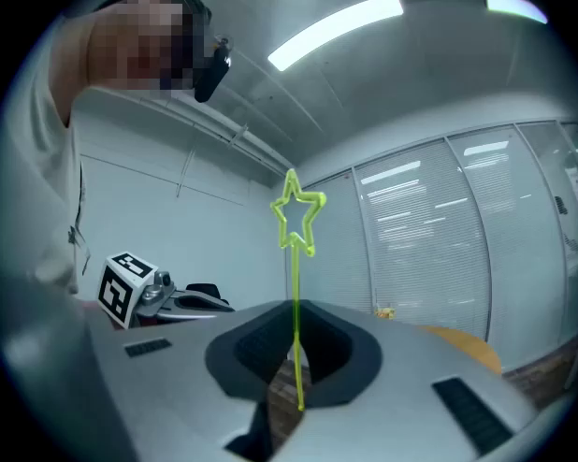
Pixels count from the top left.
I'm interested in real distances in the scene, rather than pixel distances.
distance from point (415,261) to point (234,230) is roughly 194 centimeters
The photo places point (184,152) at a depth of 135 centimeters.
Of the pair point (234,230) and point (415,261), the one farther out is point (234,230).
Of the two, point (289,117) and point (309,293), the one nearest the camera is point (309,293).
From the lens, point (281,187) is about 222 centimeters away.
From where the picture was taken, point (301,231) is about 180 centimeters away.
